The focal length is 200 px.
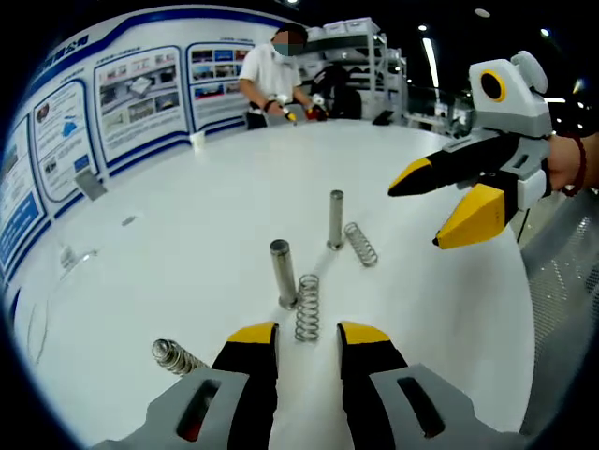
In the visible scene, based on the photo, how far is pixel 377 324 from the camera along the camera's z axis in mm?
125

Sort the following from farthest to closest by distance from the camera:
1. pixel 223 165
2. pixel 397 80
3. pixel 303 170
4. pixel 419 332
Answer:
pixel 397 80
pixel 223 165
pixel 303 170
pixel 419 332

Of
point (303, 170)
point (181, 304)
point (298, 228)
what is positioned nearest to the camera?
point (181, 304)

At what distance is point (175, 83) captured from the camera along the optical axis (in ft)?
4.182

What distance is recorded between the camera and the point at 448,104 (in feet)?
10.305

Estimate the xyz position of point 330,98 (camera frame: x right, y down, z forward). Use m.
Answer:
(0.337, -1.655, 2.105)

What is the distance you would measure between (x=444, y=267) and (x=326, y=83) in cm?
247.7

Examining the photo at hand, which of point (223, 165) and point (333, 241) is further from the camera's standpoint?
point (223, 165)

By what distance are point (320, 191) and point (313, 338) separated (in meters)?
0.224

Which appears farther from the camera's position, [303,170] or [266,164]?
[266,164]

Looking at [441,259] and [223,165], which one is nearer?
[441,259]

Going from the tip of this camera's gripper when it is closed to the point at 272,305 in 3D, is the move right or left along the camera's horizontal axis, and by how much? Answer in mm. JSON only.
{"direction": "left", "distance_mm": 28}

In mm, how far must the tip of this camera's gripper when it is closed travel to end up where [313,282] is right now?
49

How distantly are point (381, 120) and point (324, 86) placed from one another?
1.295 metres

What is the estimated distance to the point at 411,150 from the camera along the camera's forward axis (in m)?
0.543

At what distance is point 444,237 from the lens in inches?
3.31

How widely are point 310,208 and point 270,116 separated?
123.0 cm

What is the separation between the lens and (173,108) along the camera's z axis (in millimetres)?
1406

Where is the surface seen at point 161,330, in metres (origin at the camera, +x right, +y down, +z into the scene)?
(-0.121, 0.085, 0.119)

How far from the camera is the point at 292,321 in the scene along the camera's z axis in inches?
5.26

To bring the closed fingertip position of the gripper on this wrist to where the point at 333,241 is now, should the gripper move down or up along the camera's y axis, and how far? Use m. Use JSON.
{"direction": "up", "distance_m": 0.047}

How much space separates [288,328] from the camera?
12.9 cm

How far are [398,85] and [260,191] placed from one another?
340.9 centimetres

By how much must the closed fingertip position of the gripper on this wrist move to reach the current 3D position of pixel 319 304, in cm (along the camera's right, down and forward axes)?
(0.8, -0.2, 2.9)

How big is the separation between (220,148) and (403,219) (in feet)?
2.400

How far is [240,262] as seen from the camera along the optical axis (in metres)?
0.185

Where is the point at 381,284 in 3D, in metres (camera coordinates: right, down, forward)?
(0.065, 0.046, 0.154)
